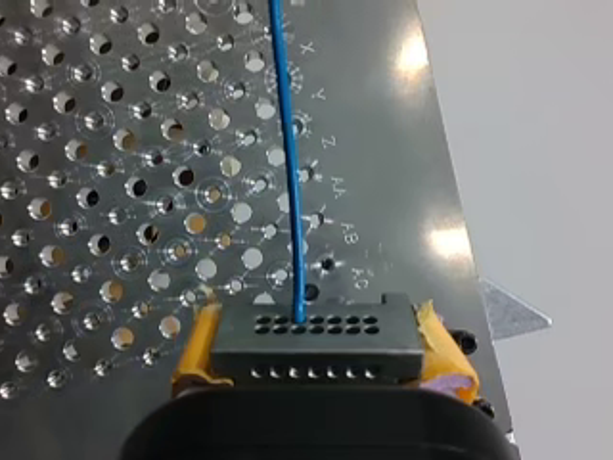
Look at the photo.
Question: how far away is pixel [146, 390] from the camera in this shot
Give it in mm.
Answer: It's about 240 millimetres away.

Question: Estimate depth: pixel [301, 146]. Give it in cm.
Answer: The camera is 24.5 centimetres from pixel [301, 146].

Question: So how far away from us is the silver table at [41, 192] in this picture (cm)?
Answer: 23.9 centimetres from the camera.

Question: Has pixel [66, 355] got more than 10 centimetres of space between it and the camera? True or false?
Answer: true

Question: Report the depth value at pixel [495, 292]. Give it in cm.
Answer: Roughly 26.4 centimetres from the viewpoint.

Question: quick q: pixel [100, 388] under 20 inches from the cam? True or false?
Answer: true

